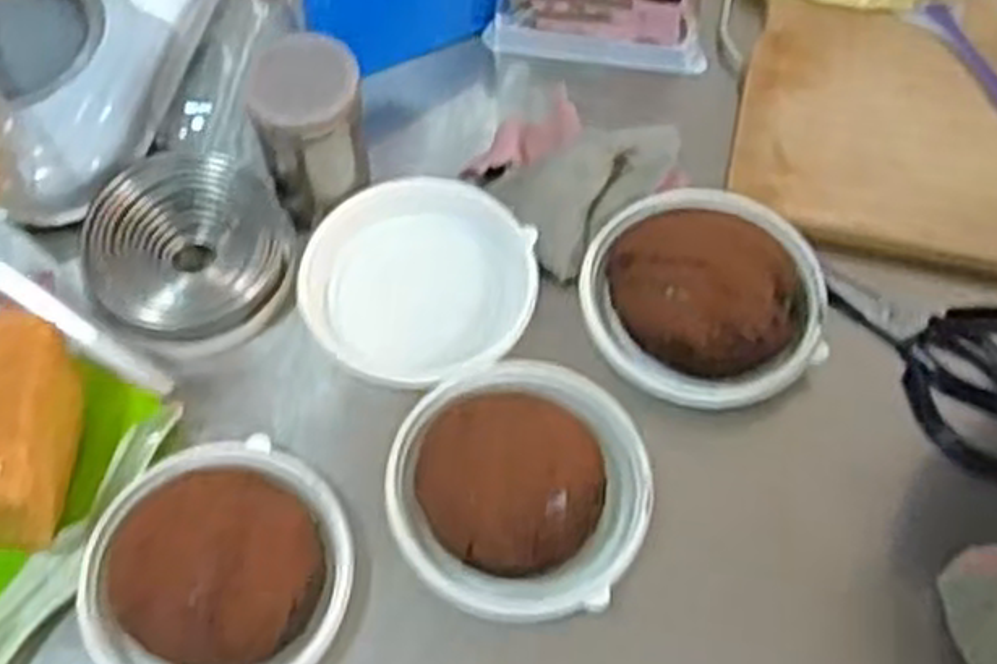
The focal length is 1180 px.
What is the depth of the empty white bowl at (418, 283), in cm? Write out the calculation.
Edges: (296, 283), (540, 283)
Real size ≈ 14.7 cm
Size in the image = 540 - 296 = 244 px
Depth = focal length * real size / size in the image = 1180 * 14.7 / 244 = 71.1 cm
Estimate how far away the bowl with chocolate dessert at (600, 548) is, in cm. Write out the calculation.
Edges: (382, 490), (654, 490)
Real size ≈ 14.2 cm
Size in the image = 654 - 382 = 272 px
Depth = focal length * real size / size in the image = 1180 * 14.2 / 272 = 61.6 cm
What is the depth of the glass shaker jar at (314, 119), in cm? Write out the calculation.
Edges: (283, 35), (339, 204)
Real size ≈ 10.7 cm
Size in the image = sqrt((339 - 283)^2 + (204 - 35)^2) = 178 px
Depth = focal length * real size / size in the image = 1180 * 10.7 / 178 = 70.9 cm
